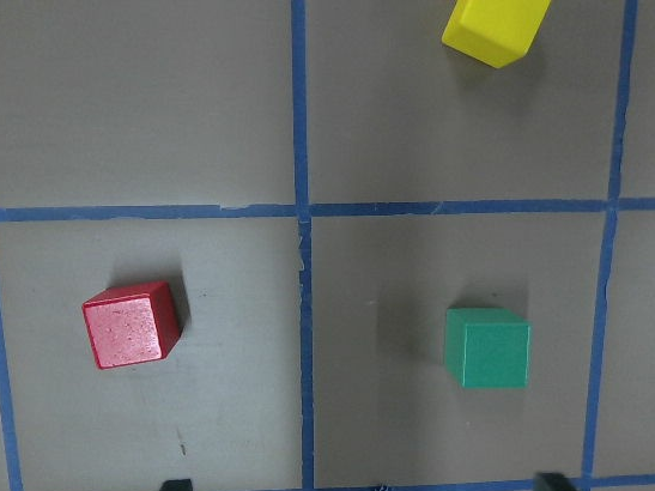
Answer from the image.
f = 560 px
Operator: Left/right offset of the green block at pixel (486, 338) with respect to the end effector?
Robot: 10.9 cm to the right.
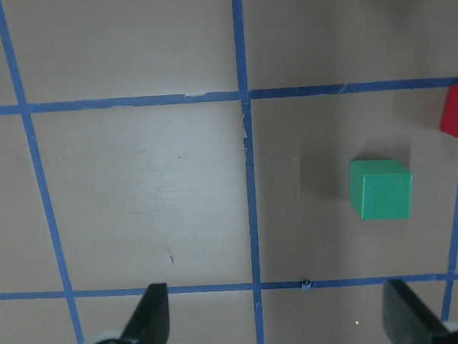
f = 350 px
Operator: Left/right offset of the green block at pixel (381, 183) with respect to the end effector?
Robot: 12.1 cm to the right.
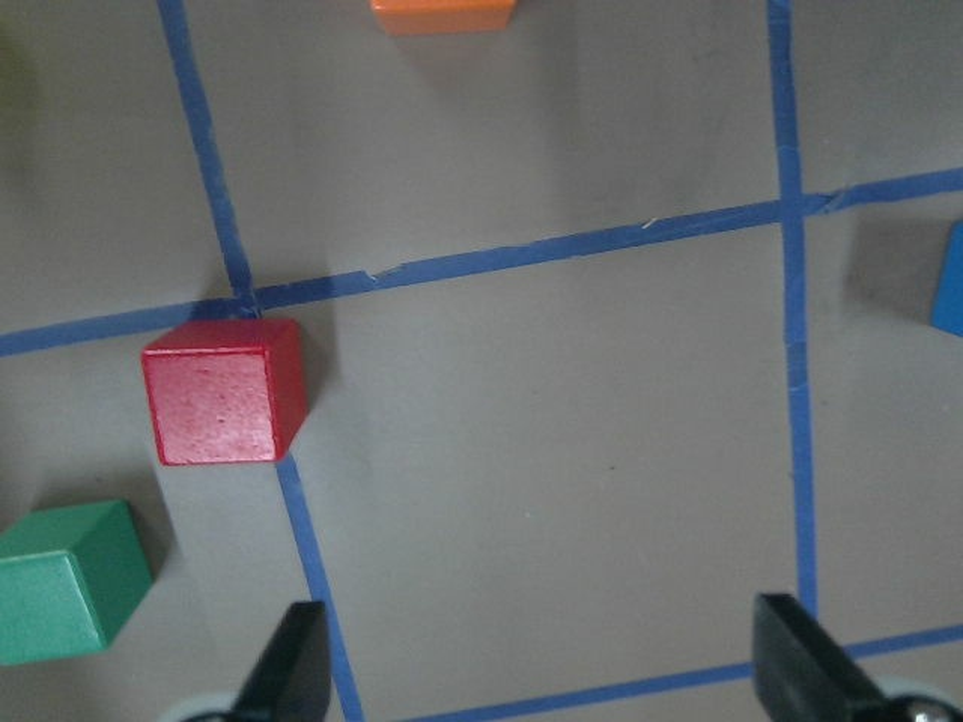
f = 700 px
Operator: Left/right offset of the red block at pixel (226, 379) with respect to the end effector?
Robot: 11.2 cm to the left.
